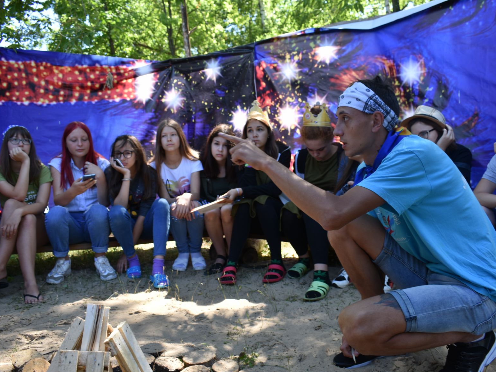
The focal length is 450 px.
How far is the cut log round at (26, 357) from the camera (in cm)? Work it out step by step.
Edge pixels: (12, 363), (37, 350)
Actual size ~ 14.9 cm
Size in pixels = sqrt((37 - 12)**2 + (363 - 350)**2) = 28 px
Distance from the camera = focal length * actual size / size in pixels = 450 * 14.9 / 28 = 239.5 cm
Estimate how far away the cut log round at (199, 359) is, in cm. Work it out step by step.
Edge pixels: (183, 356), (216, 359)
Actual size ~ 17.5 cm
Size in pixels = sqrt((216 - 183)**2 + (359 - 356)**2) = 33 px
Distance from the camera = focal length * actual size / size in pixels = 450 * 17.5 / 33 = 238.6 cm
